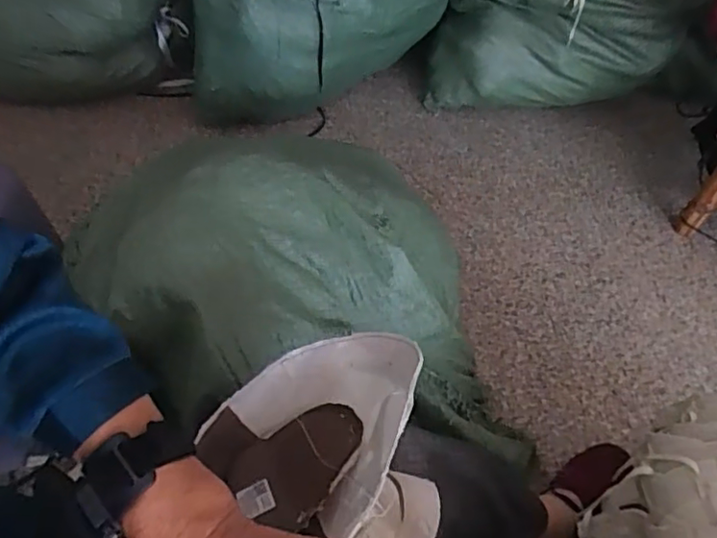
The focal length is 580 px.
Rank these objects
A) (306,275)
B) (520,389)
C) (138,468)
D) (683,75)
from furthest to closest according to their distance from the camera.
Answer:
(683,75) → (520,389) → (306,275) → (138,468)

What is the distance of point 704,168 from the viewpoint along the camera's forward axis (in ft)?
4.17

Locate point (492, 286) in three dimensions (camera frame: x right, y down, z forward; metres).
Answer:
(0.268, 0.032, 1.174)

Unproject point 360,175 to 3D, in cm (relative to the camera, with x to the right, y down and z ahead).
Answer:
(0.3, -14.5, 86.6)

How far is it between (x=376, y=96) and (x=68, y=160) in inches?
30.92

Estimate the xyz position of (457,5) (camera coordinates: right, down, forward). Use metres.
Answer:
(0.252, -0.674, 1.424)

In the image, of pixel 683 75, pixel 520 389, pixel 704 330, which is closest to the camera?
pixel 520 389

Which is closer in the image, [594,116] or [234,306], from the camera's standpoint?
[234,306]

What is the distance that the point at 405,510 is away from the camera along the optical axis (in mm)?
522

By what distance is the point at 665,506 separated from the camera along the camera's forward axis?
608mm

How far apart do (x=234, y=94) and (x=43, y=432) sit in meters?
1.06

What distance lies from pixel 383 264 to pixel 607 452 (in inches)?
18.95

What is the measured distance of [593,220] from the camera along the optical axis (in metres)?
1.32

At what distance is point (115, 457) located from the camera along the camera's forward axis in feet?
1.05

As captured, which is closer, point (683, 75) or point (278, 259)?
point (278, 259)

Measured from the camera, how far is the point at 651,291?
1.21 m

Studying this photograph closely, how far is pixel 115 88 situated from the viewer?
1.42m

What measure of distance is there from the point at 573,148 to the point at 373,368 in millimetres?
1153

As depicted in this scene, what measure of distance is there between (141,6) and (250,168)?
0.99m

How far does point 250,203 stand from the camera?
0.68 m

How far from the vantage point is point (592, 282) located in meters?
1.20

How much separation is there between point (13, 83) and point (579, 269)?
54.48 inches

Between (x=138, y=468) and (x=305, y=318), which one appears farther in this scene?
(x=305, y=318)
